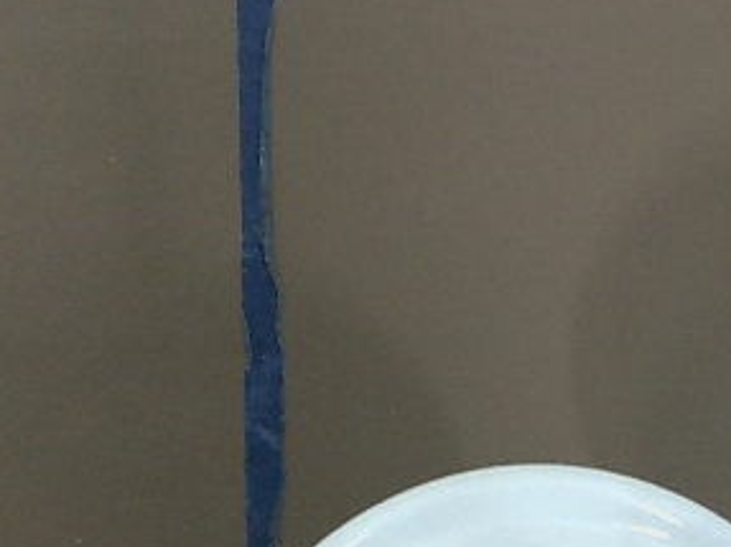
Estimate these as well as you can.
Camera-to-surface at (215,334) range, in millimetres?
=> about 296 mm
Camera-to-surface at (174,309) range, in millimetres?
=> about 297 mm
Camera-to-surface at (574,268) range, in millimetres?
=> about 292 mm
